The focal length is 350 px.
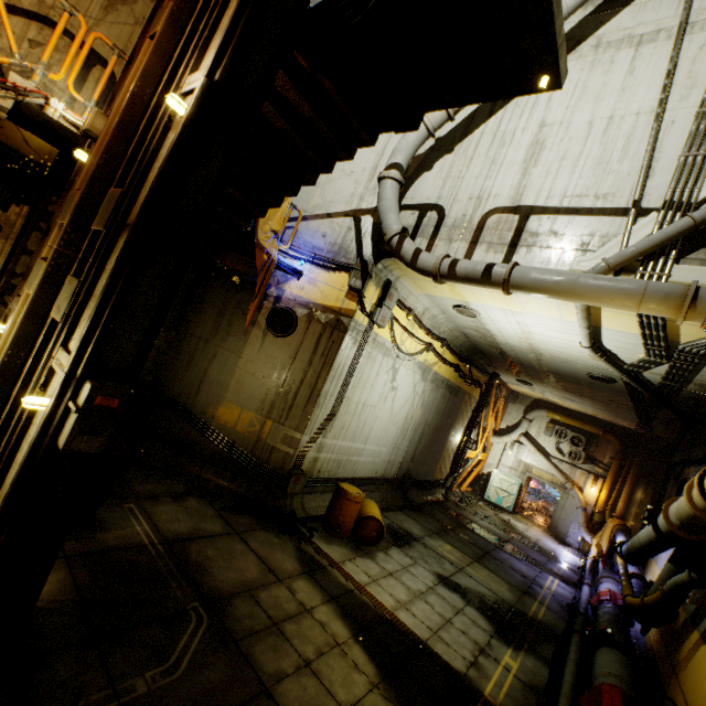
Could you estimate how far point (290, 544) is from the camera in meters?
7.80

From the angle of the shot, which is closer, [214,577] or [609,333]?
[214,577]

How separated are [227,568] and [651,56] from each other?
1238cm

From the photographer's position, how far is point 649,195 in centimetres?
614

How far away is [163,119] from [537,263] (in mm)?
6470

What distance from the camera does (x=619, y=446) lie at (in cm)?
1905

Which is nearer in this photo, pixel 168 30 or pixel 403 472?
pixel 168 30

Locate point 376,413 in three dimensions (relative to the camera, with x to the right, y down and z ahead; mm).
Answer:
(769, 1949, 11445)

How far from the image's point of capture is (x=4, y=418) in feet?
12.3

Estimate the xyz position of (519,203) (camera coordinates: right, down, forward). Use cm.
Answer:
(351, -316, 746)

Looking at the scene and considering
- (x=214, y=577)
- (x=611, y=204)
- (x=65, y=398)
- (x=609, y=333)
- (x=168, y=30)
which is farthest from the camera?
(x=609, y=333)

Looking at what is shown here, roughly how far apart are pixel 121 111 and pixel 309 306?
5.37m

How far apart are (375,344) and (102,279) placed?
24.9ft

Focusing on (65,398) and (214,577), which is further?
(214,577)

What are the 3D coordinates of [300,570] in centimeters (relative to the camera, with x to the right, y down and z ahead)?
(-104, 432, 700)

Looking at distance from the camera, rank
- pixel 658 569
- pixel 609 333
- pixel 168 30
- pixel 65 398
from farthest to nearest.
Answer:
pixel 658 569 → pixel 609 333 → pixel 168 30 → pixel 65 398

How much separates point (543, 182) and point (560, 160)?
528 millimetres

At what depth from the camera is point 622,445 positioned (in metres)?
19.0

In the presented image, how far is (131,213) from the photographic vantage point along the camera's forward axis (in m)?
3.54

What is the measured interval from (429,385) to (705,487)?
31.5 feet

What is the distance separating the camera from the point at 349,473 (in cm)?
1120

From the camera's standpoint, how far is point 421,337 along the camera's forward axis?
40.3 ft

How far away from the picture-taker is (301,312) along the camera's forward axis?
9.34 m
